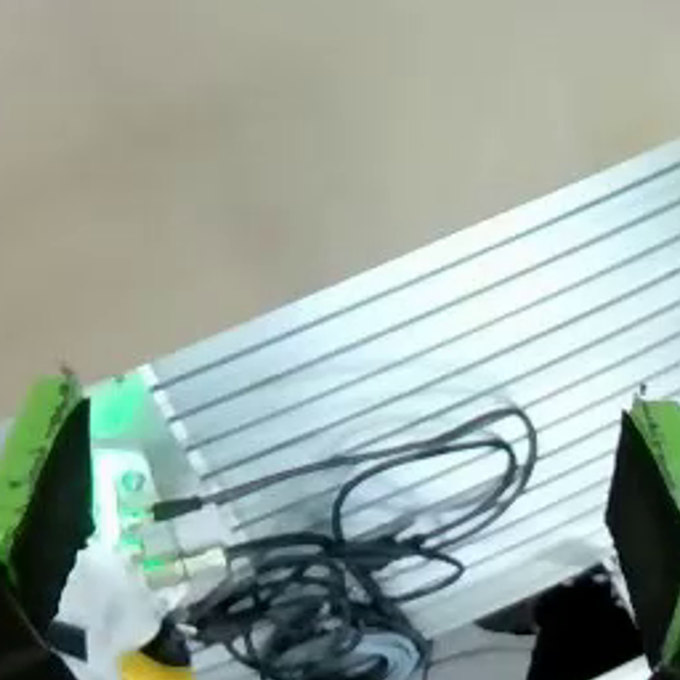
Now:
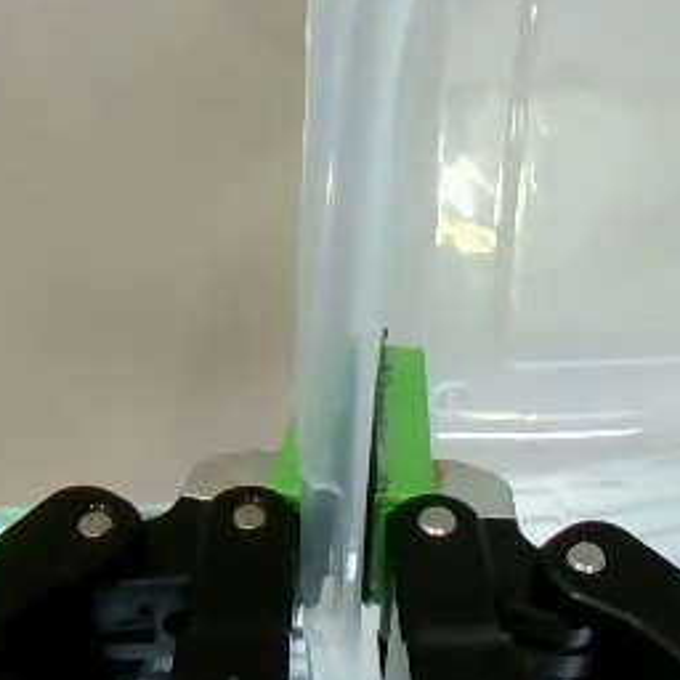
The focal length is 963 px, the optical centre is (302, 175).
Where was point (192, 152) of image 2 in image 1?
[172, 7]
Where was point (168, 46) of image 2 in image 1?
out of view
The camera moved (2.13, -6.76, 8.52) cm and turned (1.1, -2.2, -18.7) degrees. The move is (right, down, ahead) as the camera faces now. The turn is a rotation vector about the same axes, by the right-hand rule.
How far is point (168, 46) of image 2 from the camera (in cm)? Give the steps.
Same point in image 1: out of view, so can't triangulate
Depth ≈ 30.4 cm
